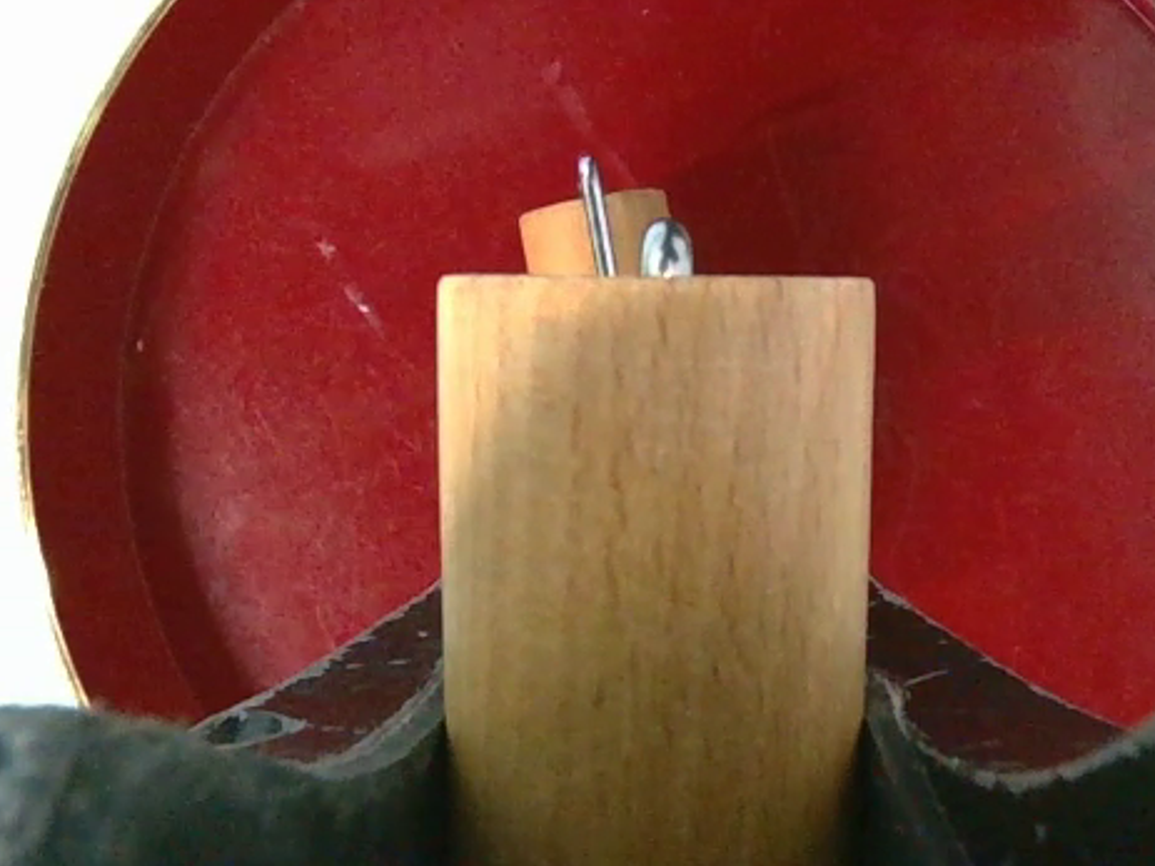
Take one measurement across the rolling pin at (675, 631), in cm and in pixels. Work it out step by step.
Physical size ≈ 3.2 cm
Opposite edges: (445, 631), (864, 631)
Size in pixels = 864 - 445 = 419 px
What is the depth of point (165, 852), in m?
0.04
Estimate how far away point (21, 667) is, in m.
0.27
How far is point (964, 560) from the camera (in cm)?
25.8
